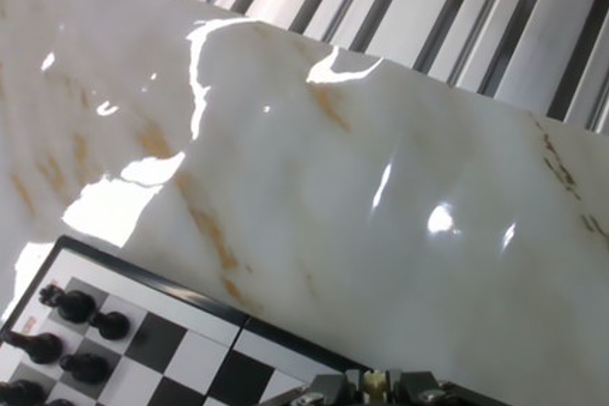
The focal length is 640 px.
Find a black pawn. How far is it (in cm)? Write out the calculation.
Location: (88, 365)
Edges: (65, 369), (109, 369)
Span in pixels = 109 - 65 = 44 px
Physical span ~ 2.0 cm
Distance = focal length * physical span / span in pixels = 640 * 2.0 / 44 = 29.1 cm
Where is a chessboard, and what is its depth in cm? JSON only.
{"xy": [193, 361], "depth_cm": 29.2}
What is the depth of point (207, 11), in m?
0.386
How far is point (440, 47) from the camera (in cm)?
36.5
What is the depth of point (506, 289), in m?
0.308
